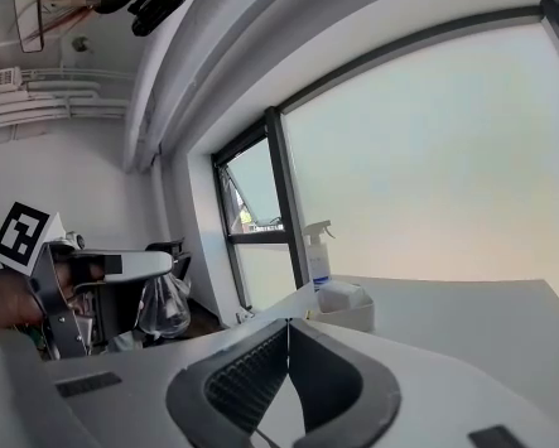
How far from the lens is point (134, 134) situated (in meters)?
1.37

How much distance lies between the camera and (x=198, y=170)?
1757 mm

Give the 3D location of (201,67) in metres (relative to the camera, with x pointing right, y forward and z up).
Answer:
(-0.494, 0.959, 0.970)

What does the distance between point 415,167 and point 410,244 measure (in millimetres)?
368

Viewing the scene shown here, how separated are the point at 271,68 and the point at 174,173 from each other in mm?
1734

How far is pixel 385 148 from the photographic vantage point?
81.4cm

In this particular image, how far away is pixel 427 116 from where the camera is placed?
0.64 metres

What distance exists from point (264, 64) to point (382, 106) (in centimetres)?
62.8

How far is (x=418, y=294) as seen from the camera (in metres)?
0.45

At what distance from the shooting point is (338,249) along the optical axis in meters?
1.12

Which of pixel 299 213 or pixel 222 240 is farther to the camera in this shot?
pixel 222 240

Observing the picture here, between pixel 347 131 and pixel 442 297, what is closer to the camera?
pixel 442 297

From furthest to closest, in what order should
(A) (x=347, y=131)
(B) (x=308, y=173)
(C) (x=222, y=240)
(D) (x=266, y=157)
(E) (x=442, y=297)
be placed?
(C) (x=222, y=240)
(D) (x=266, y=157)
(B) (x=308, y=173)
(A) (x=347, y=131)
(E) (x=442, y=297)

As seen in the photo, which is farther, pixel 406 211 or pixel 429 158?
pixel 406 211

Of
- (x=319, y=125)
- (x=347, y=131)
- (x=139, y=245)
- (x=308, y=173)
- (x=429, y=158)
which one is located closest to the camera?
(x=429, y=158)

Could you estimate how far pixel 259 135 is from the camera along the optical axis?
4.382 ft

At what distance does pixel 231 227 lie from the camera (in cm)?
191.2

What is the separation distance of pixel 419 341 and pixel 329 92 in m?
1.19

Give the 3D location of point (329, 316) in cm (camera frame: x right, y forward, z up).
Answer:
(10.9, 38.2, -20.2)

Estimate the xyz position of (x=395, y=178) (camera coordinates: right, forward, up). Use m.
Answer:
(0.551, 0.808, 0.222)

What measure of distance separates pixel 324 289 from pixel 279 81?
3.434ft

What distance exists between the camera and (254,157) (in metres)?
1.58

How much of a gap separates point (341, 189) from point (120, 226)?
257.8cm
